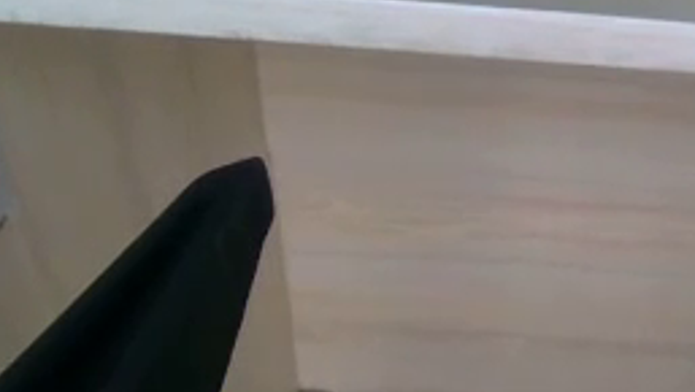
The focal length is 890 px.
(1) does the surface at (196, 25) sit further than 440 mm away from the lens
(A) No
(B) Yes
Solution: A
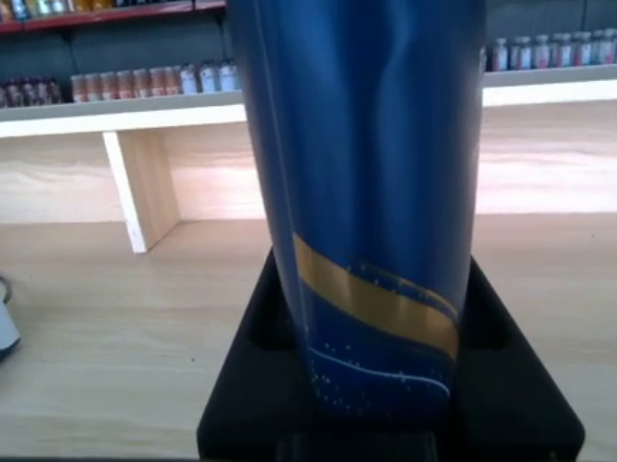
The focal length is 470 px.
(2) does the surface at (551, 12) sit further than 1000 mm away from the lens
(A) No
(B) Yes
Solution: B
